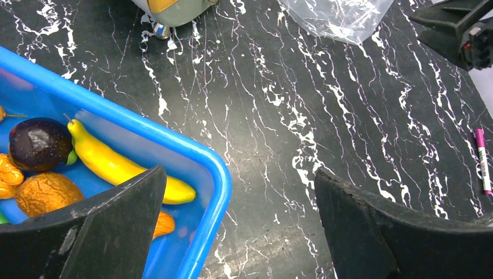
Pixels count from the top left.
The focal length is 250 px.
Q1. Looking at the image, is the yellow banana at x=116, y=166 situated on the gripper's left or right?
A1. Left, that's it.

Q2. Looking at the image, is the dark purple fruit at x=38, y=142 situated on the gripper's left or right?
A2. Left, that's it.

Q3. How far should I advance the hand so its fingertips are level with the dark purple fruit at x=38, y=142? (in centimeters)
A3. 8.7 cm forward.

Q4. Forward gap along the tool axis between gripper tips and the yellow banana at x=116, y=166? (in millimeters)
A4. 89 mm forward.

